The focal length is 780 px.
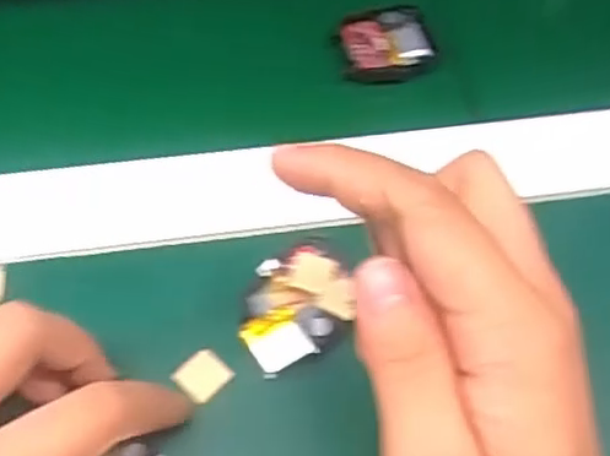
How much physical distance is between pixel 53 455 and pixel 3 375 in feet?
0.108

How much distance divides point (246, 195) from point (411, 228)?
13.8cm

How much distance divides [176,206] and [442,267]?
0.156 meters

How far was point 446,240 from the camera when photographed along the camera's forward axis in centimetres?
18.7

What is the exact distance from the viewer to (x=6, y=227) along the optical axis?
0.310 metres

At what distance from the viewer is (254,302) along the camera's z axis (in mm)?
294

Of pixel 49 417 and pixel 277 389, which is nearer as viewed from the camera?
pixel 49 417

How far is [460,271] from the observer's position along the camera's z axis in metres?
0.186

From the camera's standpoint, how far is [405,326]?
19.0 centimetres

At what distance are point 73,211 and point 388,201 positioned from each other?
0.556 feet

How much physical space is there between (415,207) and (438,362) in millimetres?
37

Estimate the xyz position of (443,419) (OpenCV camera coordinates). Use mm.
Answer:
(33, 45, 183)

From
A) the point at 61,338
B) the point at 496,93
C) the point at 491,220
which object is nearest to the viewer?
the point at 491,220

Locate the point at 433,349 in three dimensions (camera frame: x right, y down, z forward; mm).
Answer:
(31, 29, 187)

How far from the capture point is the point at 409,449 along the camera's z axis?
0.184m

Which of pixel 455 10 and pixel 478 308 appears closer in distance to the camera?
pixel 478 308

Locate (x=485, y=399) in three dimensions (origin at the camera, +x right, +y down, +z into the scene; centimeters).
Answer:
(4.2, 4.0, 18.3)

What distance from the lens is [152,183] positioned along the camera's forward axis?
31.8 centimetres

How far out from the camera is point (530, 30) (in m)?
0.769

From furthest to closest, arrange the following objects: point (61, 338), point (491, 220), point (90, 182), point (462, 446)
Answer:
point (90, 182) → point (61, 338) → point (491, 220) → point (462, 446)

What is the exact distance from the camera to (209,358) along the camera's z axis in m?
0.289
